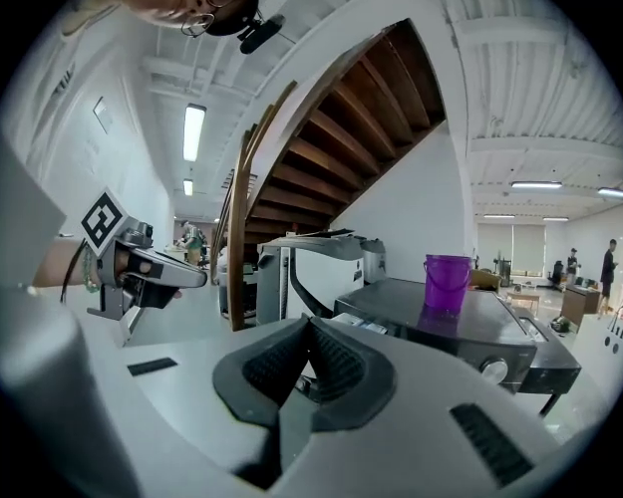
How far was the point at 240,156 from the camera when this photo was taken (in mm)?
1440

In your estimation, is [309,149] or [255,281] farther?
[255,281]

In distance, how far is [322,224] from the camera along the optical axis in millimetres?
2334

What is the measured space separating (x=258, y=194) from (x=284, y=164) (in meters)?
0.38

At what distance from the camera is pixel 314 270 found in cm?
77.2

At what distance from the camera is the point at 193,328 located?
141.5 cm

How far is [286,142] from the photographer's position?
0.98 m

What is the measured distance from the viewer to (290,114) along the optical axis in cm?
101.2

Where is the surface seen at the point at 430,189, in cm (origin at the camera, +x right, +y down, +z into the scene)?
(128.8, -63.8, 131.1)

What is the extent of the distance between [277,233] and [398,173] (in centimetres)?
172.9

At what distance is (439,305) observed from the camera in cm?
38.7

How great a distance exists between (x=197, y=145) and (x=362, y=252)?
7.770 feet

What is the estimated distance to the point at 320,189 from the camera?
1.62 m

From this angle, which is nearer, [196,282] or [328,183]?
[196,282]

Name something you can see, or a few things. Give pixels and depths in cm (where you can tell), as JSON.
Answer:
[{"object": "wooden staircase", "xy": [323, 141], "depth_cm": 114.9}, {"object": "drawer", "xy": [358, 326]}]

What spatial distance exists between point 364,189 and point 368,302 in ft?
5.64

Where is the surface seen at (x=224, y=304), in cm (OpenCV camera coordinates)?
(-114.6, 73.7, 177.7)

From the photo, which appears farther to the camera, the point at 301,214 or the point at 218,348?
the point at 301,214
